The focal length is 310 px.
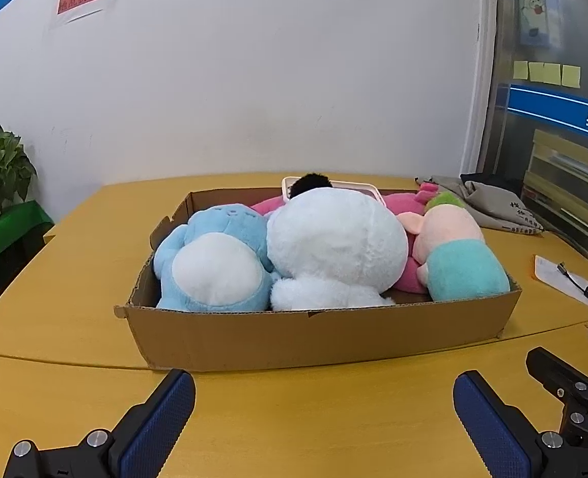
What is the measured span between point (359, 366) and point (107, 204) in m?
0.741

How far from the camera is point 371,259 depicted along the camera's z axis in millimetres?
292

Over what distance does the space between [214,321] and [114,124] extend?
2.850ft

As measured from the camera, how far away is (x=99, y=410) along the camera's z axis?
229 millimetres

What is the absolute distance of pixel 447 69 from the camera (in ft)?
2.615

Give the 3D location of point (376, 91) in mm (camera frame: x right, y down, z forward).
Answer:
(229, -439, 832)

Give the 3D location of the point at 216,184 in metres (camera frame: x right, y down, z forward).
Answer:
(-0.207, -0.148, 0.821)

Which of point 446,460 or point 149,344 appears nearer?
point 446,460

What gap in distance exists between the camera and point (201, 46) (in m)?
0.759

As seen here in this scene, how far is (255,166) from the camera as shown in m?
0.922

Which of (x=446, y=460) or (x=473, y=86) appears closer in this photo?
(x=446, y=460)

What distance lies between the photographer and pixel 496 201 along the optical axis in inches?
26.81

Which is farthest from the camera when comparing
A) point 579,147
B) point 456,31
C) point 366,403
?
point 456,31

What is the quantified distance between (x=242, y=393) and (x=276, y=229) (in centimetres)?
16.1

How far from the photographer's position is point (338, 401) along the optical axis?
0.835ft

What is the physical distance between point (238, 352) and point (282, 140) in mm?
733

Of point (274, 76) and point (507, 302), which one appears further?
point (274, 76)

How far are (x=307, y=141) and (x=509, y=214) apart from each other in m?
0.589

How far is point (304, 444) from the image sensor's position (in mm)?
216

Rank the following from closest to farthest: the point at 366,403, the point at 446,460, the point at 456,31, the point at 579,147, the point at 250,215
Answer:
1. the point at 446,460
2. the point at 366,403
3. the point at 250,215
4. the point at 579,147
5. the point at 456,31

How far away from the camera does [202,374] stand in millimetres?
281

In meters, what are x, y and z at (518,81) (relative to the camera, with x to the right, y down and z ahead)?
(0.697, -0.546, 0.737)

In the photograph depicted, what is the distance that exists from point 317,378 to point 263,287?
10.5 cm
